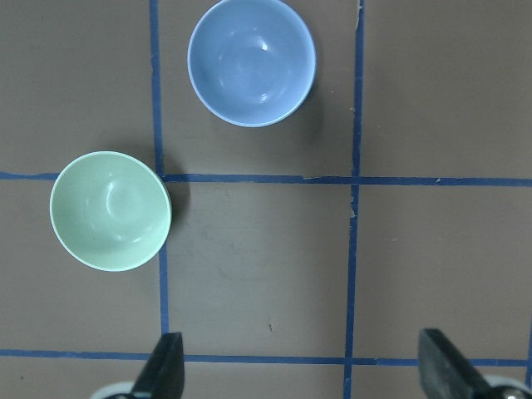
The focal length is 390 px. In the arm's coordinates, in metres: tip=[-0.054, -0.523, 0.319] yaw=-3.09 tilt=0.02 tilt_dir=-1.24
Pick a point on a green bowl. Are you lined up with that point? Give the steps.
Green bowl: pixel (110, 210)
Where the gripper would land: (281, 223)
Offset right in the picture ≈ -0.207 m
Offset up in the picture ≈ 0.023 m
Picture right, in the arm's axes = (cos(yaw), sin(yaw)) = (cos(-3.09), sin(-3.09)) = (-0.999, -0.052)
Picture up, in the arm's axes = (-sin(yaw), cos(yaw)) = (0.052, -0.999)
Move = offset right × picture right + offset up × picture up = -0.207 × (-0.999, -0.052) + 0.023 × (0.052, -0.999) = (0.208, -0.012) m
Target = tip + move = (-0.054, -0.523) + (0.208, -0.012) = (0.154, -0.535) m
Length of the move = √(0.208² + (-0.012)²) = 0.208 m
Lined up (within 0.02 m)? 0.208 ≥ 0.02, so no
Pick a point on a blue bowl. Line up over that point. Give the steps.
Blue bowl: pixel (251, 61)
Where the gripper would land: (281, 223)
Offset right in the picture ≈ -0.031 m
Offset up in the picture ≈ 0.193 m
Picture right, in the arm's axes = (cos(yaw), sin(yaw)) = (cos(-3.09), sin(-3.09)) = (-0.999, -0.052)
Picture up, in the arm's axes = (-sin(yaw), cos(yaw)) = (0.052, -0.999)
Move = offset right × picture right + offset up × picture up = -0.031 × (-0.999, -0.052) + 0.193 × (0.052, -0.999) = (0.041, -0.191) m
Target = tip + move = (-0.054, -0.523) + (0.041, -0.191) = (-0.013, -0.714) m
Length of the move = √(0.041² + (-0.191)²) = 0.195 m
Lined up before moving (within 0.02 m)? 0.195 ≥ 0.02, so no
